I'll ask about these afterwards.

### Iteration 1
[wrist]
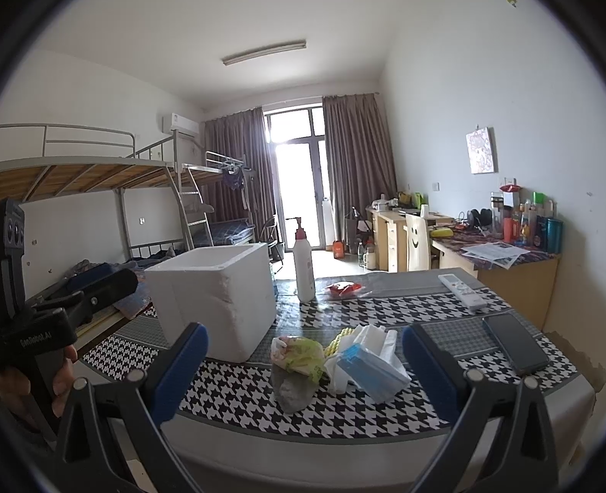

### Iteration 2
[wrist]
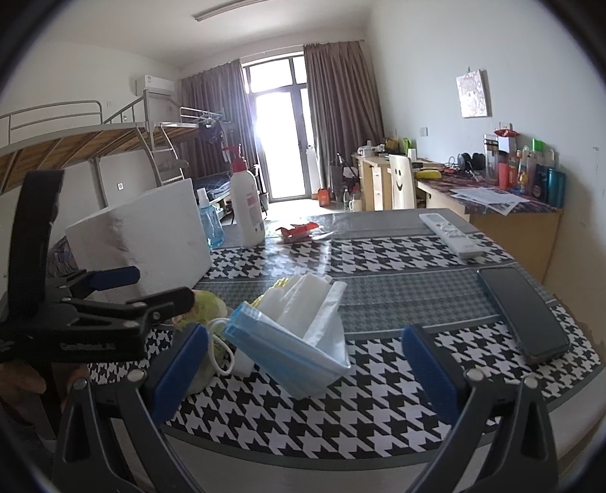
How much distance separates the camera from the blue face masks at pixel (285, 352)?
14.0 centimetres.
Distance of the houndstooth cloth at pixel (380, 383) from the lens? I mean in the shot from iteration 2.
15.8 centimetres.
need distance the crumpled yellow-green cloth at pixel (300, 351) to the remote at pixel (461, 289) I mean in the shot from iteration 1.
39.6 centimetres.
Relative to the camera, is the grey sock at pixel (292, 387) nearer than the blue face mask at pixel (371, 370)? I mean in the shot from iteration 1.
No.
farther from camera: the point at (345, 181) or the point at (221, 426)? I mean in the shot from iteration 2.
The point at (345, 181).
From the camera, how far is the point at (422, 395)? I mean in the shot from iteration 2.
13.8 centimetres.
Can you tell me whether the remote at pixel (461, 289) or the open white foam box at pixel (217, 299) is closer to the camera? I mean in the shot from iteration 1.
The open white foam box.
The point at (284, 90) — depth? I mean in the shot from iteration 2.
336.4 centimetres.
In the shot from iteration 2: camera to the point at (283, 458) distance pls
11.0 centimetres.
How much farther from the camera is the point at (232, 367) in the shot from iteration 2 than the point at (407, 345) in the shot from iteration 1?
7.2 centimetres.
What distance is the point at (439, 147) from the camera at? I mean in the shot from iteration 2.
161.9 centimetres.
